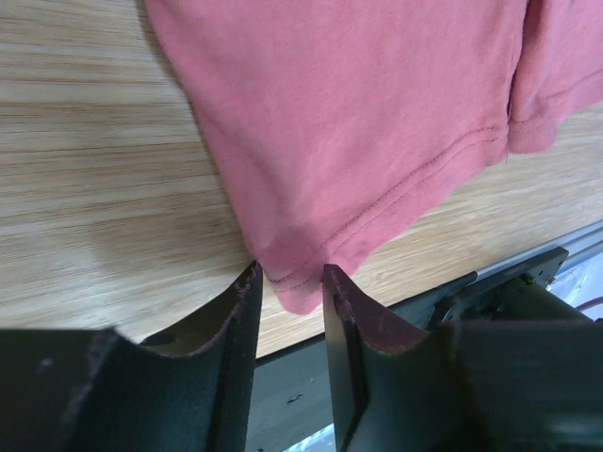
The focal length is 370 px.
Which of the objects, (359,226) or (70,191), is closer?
(70,191)

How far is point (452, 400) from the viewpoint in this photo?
0.117ft

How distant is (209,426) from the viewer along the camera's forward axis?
0.062 m

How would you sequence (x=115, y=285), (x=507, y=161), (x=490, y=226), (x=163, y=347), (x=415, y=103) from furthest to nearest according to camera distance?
(x=490, y=226) > (x=507, y=161) > (x=415, y=103) > (x=115, y=285) > (x=163, y=347)

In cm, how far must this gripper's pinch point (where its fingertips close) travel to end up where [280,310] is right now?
3.4

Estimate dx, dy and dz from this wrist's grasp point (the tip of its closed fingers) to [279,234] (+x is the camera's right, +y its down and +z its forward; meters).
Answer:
(-0.005, -0.016, -0.010)

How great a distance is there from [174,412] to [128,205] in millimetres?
74

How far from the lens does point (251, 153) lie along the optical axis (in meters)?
0.114

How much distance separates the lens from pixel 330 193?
143 mm

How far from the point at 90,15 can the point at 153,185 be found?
0.145ft

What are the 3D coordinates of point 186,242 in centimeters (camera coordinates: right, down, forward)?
(-3.9, 0.5, 12.5)

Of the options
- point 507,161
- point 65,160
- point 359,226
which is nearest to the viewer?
point 65,160

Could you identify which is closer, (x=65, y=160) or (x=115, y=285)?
(x=65, y=160)

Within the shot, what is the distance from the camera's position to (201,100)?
9.9 cm

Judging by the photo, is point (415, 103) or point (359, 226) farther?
point (359, 226)

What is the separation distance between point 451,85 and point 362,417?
5.17 inches

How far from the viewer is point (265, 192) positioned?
0.412 feet

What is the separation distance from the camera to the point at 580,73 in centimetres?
19.3

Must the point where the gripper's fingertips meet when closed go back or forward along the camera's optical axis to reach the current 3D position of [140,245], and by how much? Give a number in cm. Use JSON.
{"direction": "back", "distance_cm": 3.3}

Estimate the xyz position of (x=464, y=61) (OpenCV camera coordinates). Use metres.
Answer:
(0.063, -0.065, 0.143)

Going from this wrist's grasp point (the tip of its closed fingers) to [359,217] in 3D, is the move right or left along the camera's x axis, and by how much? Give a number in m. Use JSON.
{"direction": "right", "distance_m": 0.028}

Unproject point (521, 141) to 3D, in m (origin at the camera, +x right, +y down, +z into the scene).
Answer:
(0.106, -0.042, 0.178)

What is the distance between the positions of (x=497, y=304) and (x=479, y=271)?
0.049m

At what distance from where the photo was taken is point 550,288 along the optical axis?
1.388 ft

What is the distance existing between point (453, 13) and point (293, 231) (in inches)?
3.78

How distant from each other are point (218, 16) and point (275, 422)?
0.734 feet

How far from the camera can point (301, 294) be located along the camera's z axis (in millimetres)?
162
